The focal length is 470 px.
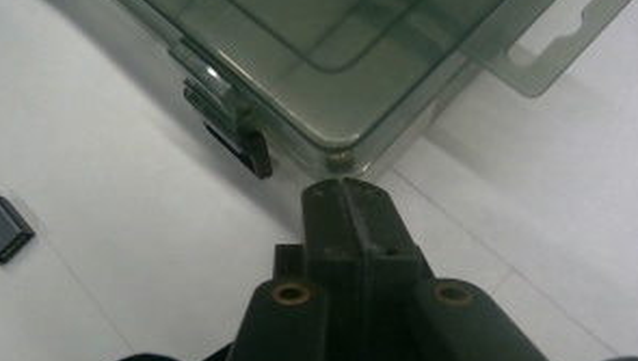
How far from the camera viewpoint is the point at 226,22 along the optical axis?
0.110 meters

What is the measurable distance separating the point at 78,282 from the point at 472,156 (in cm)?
12.8

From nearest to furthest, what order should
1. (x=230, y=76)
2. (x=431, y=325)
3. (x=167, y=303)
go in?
(x=431, y=325) → (x=230, y=76) → (x=167, y=303)

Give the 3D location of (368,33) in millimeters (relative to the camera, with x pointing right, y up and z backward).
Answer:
(11, 33, -107)

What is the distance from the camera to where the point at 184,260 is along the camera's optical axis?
0.142 metres

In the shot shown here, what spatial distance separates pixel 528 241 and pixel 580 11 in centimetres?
6.1

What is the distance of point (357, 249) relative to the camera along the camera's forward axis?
0.262 ft

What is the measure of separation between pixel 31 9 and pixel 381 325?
0.187 m

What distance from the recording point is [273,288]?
0.237ft

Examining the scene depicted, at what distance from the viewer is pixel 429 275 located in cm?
8.2

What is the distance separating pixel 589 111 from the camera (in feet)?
0.468

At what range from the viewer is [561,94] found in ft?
0.477

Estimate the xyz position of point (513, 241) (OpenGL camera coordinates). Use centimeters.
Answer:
(5.4, -1.7, -13.3)

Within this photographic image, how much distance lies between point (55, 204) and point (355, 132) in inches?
4.45

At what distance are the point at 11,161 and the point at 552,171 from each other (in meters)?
0.178

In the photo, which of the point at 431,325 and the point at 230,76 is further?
the point at 230,76

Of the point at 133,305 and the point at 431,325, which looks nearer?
the point at 431,325

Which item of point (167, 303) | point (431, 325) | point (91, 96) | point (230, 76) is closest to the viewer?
point (431, 325)

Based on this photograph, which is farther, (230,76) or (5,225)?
(5,225)

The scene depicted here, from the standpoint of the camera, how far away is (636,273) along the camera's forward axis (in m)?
0.127

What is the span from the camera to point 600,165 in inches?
5.40

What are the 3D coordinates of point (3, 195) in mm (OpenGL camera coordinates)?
(-110, -5, -157)

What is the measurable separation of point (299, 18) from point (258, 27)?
11mm
